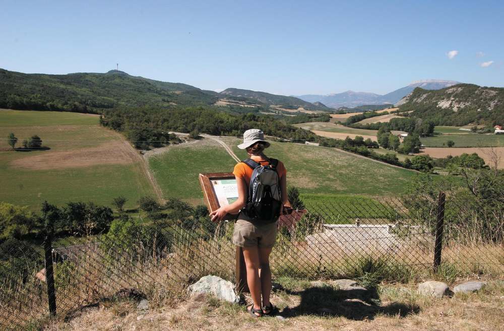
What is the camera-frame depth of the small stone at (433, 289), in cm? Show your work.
Opposite edges: (418, 286), (448, 290)
Physical size across the line of sight ≈ 36.2 cm
Apparent size = √((448 - 418)² + (290 - 286)²) = 30 px
Focal length ≈ 330 px
Depth = focal length × physical size / apparent size = 330 × 36.2 / 30 = 398.2 cm
